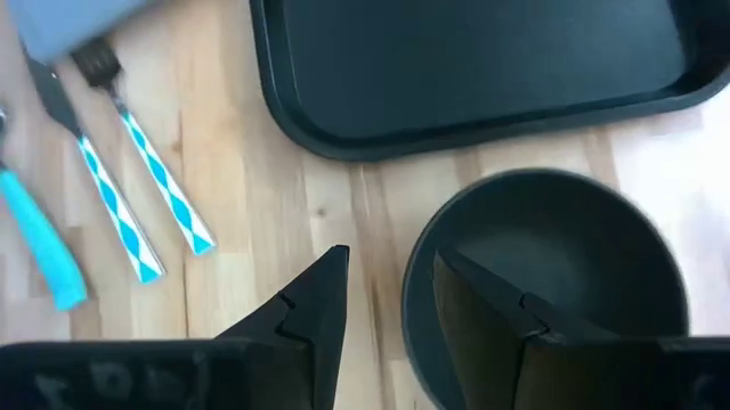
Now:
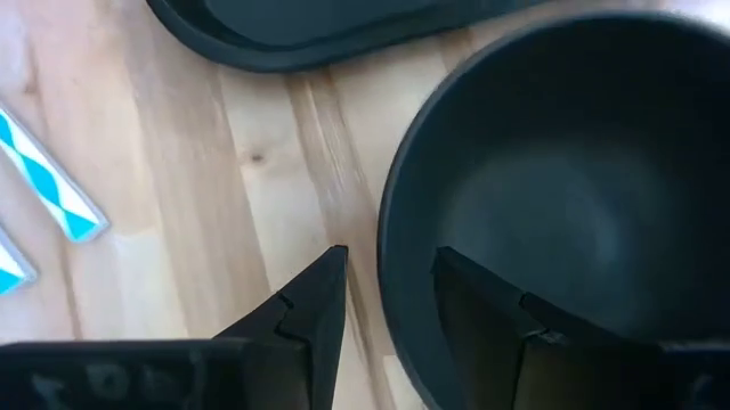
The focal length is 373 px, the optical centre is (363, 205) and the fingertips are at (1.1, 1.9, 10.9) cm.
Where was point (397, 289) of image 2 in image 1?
[411, 314]
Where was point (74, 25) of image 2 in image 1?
[211, 109]
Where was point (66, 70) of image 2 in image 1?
[201, 138]
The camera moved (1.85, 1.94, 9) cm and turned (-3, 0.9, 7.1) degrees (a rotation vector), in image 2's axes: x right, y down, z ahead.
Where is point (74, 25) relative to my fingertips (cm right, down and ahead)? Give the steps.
Same point in image 1: (211, 109)
Lens distortion: small
With the camera's turn undone = (211, 109) rotated by (3, -0.9, -7.1) degrees = (190, 108)
Disparity in x = 190 - 74 = 116 px
Pixels from centre = 190 - 363 = -173 px
Depth = (focal length · move right - pixels from centre · move ahead) / disparity = (373 · 1.85 - (-173) · 9) / 116 = (690.05 - (-1557)) / 116 = 2247.05 / 116 = 19.4 cm
Right of the camera ≈ -15.3 cm
Down from the camera ≈ -9.5 cm
Offset = (right, down, depth) - fingertips = (-15.3, -9.5, 19.4) - (1.1, 1.9, 10.9) = (-16.4, -11.4, 8.5) cm
Between the fingers? no
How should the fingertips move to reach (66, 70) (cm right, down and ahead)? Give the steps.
Same point in image 1: (201, 138)
Lens distortion: small
With the camera's turn undone = (201, 138) rotated by (3, -0.9, -7.1) degrees = (184, 138)
Disparity in x = 184 - 66 = 118 px
Pixels from centre = 184 - 363 = -179 px
Depth = (focal length · move right - pixels from centre · move ahead) / disparity = (373 · 1.85 - (-179) · 9) / 118 = (690.05 - (-1611)) / 118 = 2301.05 / 118 = 19.5 cm
Right of the camera ≈ -15.8 cm
Down from the camera ≈ -7.2 cm
Offset = (right, down, depth) - fingertips = (-15.8, -7.2, 19.5) - (1.1, 1.9, 10.9) = (-16.9, -9.1, 8.6) cm
Between the fingers? no
